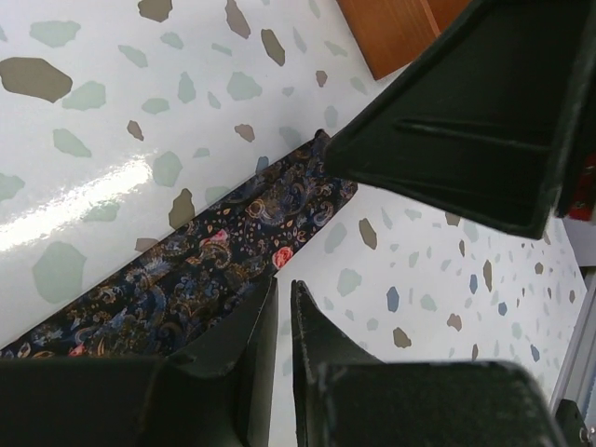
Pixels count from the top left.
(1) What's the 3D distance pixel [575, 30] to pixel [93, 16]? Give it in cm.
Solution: 16 cm.
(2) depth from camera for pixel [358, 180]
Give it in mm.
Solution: 137 mm.
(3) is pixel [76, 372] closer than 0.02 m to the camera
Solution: No.
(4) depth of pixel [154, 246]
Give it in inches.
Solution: 6 in.
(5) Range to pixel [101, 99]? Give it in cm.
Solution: 14 cm.
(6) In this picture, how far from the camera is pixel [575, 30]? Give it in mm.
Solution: 86 mm.
